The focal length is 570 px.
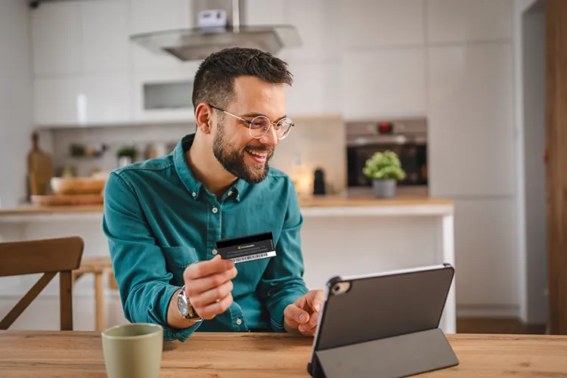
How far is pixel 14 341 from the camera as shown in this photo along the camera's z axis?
42.8 inches

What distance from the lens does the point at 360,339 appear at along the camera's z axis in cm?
86

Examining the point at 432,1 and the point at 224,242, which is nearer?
the point at 224,242

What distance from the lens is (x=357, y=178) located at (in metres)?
4.43

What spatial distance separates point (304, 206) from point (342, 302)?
2210 mm

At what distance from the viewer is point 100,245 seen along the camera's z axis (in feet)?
10.5

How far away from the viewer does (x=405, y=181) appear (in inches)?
171

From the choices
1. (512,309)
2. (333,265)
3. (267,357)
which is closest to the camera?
(267,357)

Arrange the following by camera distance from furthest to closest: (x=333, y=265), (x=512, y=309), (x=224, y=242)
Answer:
(x=512, y=309) → (x=333, y=265) → (x=224, y=242)

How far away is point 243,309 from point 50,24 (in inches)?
163

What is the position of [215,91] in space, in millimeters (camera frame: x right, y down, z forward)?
(-164, -236, 1372)

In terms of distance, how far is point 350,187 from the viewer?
14.5 ft

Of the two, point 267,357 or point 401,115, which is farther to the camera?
point 401,115

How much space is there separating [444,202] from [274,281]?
1688 millimetres

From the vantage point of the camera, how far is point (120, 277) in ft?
4.07

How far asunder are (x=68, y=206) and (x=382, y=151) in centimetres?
237

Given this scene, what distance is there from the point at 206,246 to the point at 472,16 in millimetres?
3480

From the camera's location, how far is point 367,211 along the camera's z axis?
117 inches

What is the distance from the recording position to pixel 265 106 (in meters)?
1.30

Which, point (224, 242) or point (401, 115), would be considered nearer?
point (224, 242)

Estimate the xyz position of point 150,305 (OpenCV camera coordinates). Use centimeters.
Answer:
(-26, 23, 111)

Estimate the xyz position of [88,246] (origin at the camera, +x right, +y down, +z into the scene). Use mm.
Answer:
(-1105, 323, 3195)

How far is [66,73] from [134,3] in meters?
0.82
